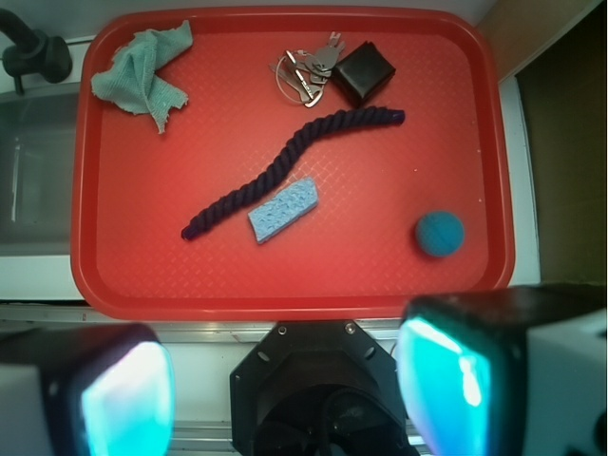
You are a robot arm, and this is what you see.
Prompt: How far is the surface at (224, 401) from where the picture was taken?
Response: 279 mm

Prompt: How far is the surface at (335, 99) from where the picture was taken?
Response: 291 mm

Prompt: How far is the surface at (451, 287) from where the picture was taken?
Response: 281 mm

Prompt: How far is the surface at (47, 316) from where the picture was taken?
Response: 287 mm

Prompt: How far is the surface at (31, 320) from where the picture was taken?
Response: 286 mm

